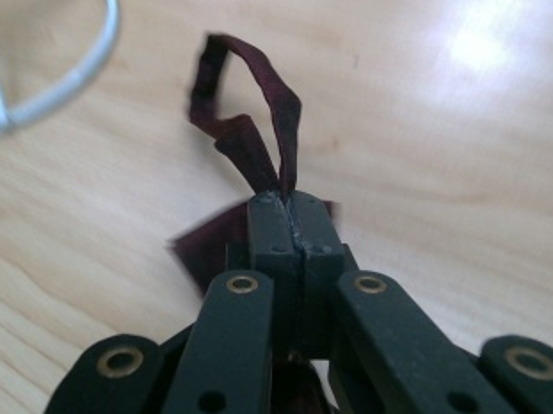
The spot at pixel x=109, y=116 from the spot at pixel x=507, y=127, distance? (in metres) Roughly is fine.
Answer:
Looks like 0.19m.
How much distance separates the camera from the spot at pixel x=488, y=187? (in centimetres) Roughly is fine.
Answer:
Around 17cm.
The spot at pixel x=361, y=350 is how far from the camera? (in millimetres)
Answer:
The spot at pixel x=361, y=350 sits about 63mm away.
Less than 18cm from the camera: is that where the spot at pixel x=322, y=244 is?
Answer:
yes
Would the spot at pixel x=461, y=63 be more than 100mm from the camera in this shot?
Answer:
yes
